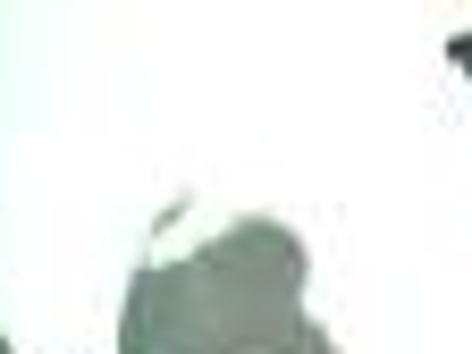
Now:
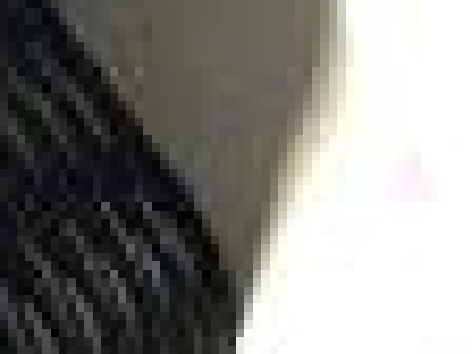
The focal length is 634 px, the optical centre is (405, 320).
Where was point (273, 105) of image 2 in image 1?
out of view
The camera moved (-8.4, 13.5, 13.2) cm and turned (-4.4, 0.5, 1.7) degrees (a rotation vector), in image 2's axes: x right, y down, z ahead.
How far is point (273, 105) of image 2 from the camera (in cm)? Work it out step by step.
In image 1: out of view, so can't triangulate
Depth by eye: about 10.9 cm
